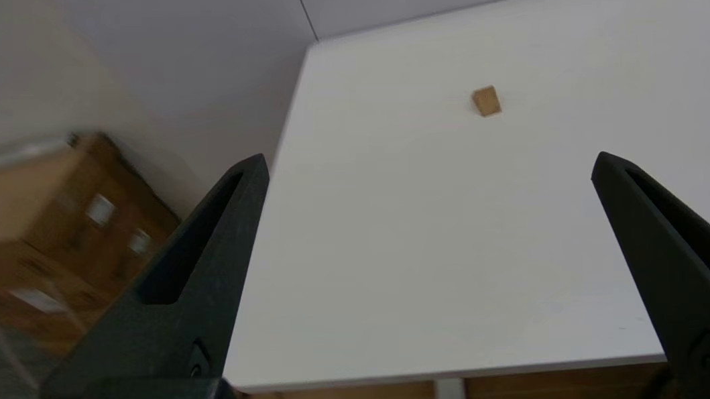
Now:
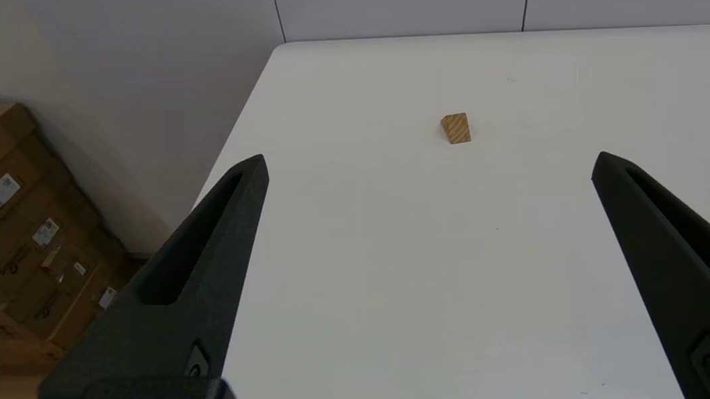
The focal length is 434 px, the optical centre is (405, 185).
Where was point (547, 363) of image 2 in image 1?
[586, 307]
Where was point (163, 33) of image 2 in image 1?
[208, 51]
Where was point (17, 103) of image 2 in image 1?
[99, 134]
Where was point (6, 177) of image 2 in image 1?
[102, 199]
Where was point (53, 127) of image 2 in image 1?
[129, 149]
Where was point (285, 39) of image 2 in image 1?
[316, 36]
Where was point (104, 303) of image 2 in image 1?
hidden
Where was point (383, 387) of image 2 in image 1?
[443, 341]
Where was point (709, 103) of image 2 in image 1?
out of view
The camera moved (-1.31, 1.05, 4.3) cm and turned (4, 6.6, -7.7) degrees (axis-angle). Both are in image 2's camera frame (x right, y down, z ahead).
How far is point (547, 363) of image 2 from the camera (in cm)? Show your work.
Match in image 1: (586, 307)
Lens distortion: small
Corrected for the turn = (586, 307) rotated by (-4, -6.6, 7.7) degrees = (514, 355)
Shift in x = 514 - 547 = -33 px
Pixels from centre = 514 - 405 = 109 px
Depth = (focal length * move right - pixels from centre * move ahead) / shift = (434 * (-1.31) - 109 * 4.3) / (-33) = (-568.54 - 468.7) / (-33) = -1037.24 / (-33) = 31.4 cm
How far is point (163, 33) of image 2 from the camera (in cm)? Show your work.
Match in image 1: (208, 51)
Lens distortion: small
Corrected for the turn = (208, 51) rotated by (-4, -6.6, 7.7) degrees = (168, 47)
Shift in y = 47 - 33 = 14 px
Pixels from centre = 47 - 185 = -138 px
Depth = (focal length * move down - pixels from centre * move ahead) / shift = (434 * 1.05 - (-138) * 4.3) / 14 = (455.7 - (-593.4)) / 14 = 1049.1 / 14 = 74.9 cm
